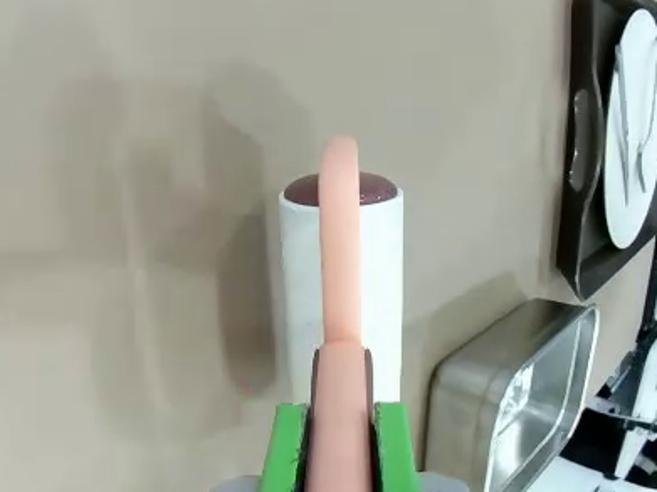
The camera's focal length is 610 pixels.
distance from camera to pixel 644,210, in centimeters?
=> That's 65.2 cm.
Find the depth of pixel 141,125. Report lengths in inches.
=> Maybe 7.5 in.
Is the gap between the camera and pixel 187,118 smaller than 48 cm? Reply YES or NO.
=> YES
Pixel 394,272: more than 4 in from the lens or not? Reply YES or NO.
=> YES
